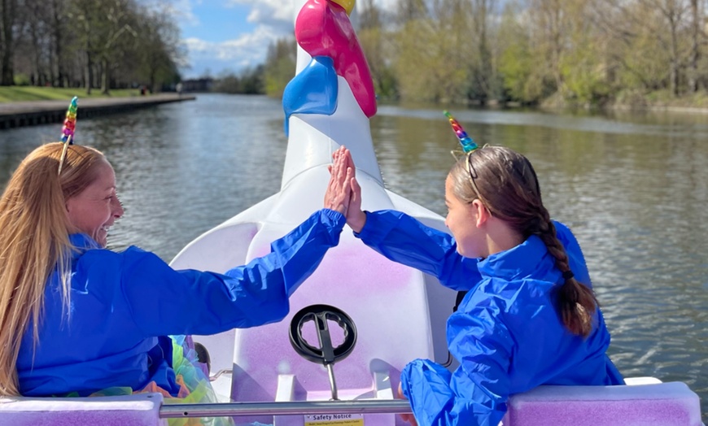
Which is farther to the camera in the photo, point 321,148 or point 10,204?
point 321,148

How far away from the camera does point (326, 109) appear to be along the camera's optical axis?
409 cm

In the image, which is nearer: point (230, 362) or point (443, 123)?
point (230, 362)

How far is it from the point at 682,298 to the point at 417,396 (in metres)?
5.51

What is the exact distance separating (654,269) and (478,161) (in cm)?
631

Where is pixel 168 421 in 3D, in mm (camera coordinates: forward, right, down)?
(2164, -562, 633)

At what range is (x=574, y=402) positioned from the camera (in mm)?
1821

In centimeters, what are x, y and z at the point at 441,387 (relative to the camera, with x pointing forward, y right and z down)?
(186, 23, 46)

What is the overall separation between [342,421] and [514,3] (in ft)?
179

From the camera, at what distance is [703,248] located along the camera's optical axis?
330 inches

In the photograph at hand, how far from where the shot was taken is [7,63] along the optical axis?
38719mm

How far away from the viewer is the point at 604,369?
2014mm

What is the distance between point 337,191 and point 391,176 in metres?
12.0

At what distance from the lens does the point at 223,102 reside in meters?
66.8

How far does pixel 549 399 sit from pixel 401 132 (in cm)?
2381

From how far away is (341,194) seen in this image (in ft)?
8.01

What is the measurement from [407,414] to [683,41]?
1676 inches

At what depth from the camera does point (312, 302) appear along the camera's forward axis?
3.08 m

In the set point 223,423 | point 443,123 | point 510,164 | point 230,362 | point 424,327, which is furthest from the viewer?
point 443,123

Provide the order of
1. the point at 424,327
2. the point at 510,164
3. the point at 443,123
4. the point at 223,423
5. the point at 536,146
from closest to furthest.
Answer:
the point at 510,164 → the point at 223,423 → the point at 424,327 → the point at 536,146 → the point at 443,123

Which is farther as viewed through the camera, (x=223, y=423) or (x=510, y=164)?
(x=223, y=423)

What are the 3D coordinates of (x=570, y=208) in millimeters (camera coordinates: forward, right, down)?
(10852, 3299, -68)

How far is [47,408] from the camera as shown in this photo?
73.3 inches
